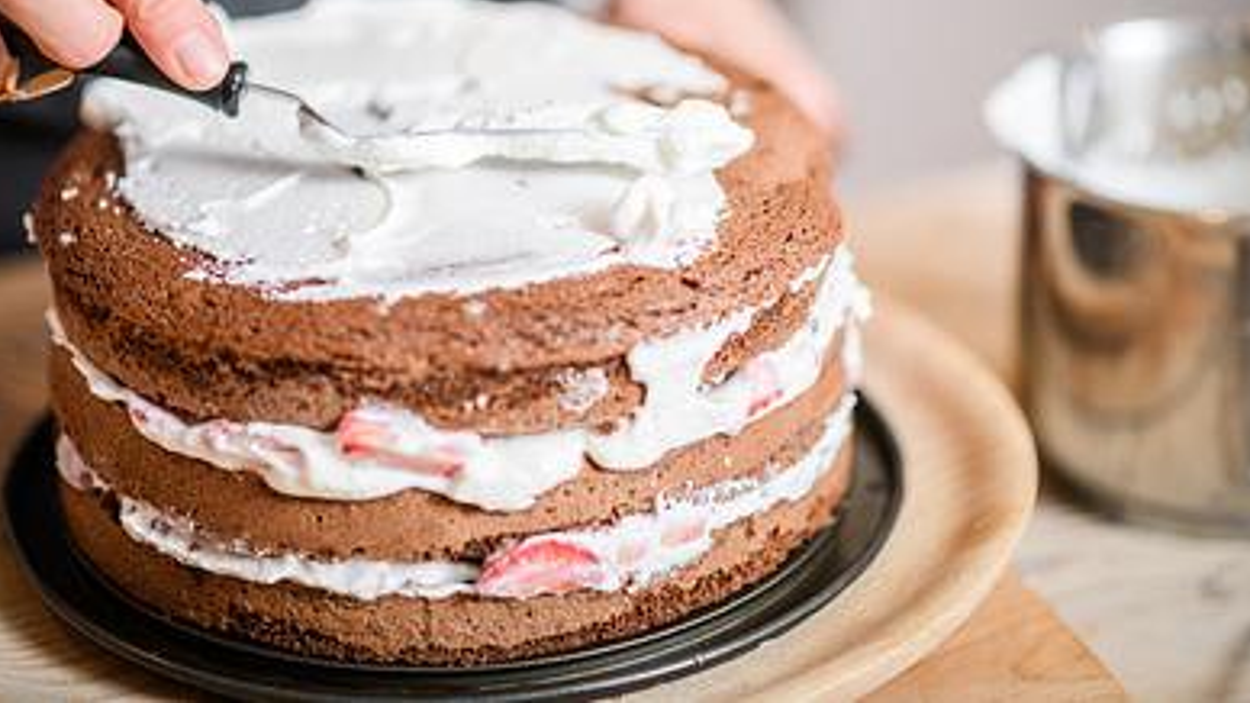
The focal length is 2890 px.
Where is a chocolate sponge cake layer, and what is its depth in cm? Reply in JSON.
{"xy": [430, 333], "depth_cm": 74.3}
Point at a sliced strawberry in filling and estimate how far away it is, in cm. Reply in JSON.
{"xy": [539, 569], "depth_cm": 77.0}
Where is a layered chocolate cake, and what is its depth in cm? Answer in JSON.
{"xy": [449, 336], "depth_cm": 74.4}
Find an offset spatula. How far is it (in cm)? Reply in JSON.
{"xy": [127, 69], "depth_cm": 80.6}
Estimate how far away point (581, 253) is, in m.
0.770
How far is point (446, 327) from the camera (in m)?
0.745
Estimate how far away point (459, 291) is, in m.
0.754
